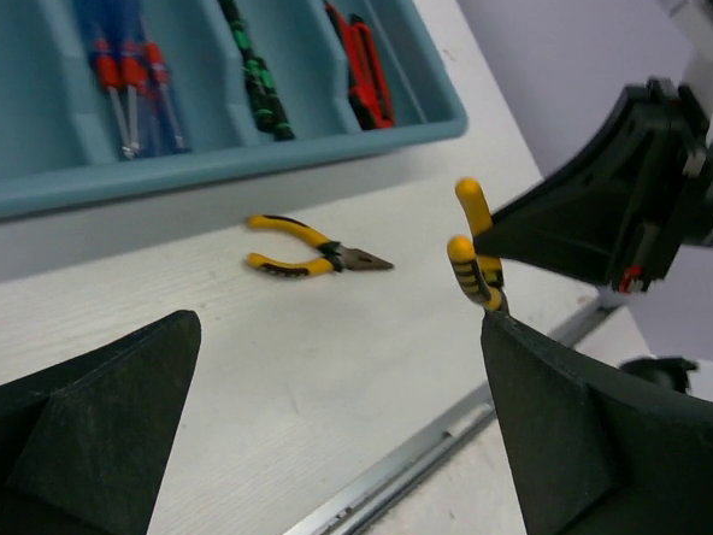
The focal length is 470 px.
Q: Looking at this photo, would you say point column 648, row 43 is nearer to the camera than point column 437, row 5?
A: yes
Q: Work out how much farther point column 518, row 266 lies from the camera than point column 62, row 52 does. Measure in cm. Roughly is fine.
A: 35
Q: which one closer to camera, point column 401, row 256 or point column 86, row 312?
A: point column 86, row 312
